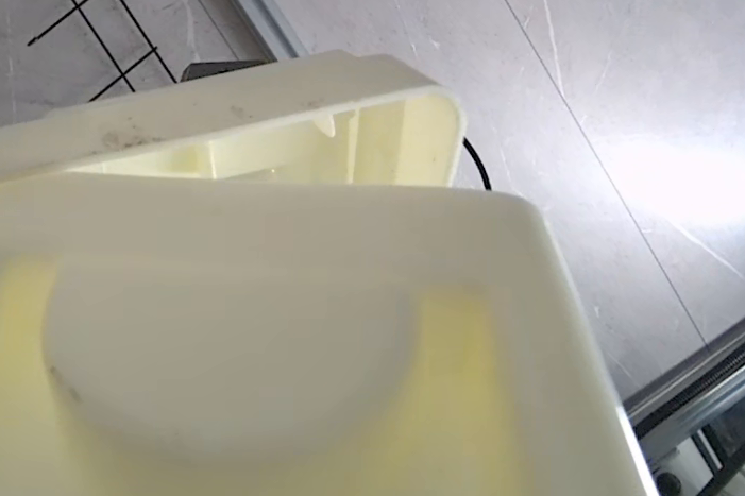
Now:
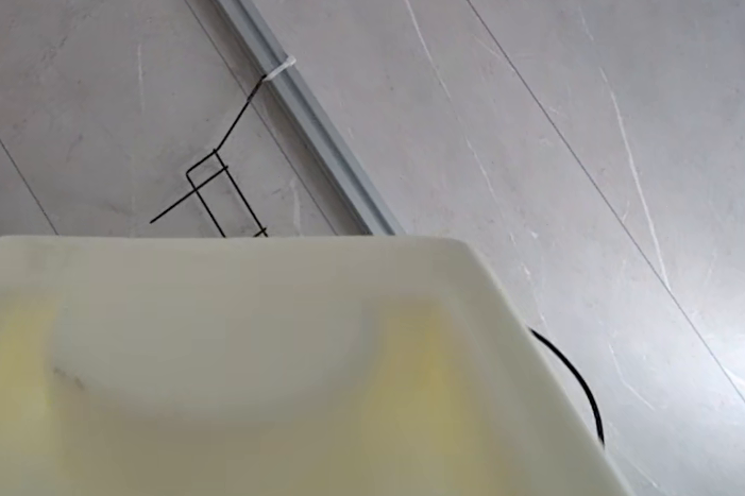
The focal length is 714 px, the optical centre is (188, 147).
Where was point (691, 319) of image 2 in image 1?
[580, 123]
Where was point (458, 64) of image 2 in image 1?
out of view
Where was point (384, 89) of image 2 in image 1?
out of view
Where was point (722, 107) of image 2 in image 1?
out of view
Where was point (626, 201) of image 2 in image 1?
[529, 6]
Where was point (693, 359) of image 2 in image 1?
[578, 162]
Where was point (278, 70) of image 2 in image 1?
out of view
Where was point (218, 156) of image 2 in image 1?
out of view
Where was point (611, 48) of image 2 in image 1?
out of view
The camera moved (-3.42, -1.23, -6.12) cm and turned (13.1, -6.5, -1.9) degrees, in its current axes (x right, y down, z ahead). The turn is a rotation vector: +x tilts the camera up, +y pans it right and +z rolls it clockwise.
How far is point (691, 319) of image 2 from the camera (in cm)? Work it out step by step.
Same point in image 1: (580, 123)
Lens distortion: small, but non-square pixels can throw off triangulation
Estimated depth ≈ 73.2 cm
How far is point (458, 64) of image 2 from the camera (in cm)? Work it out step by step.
Same point in image 1: out of view, so can't triangulate
Estimated depth ≈ 76.7 cm
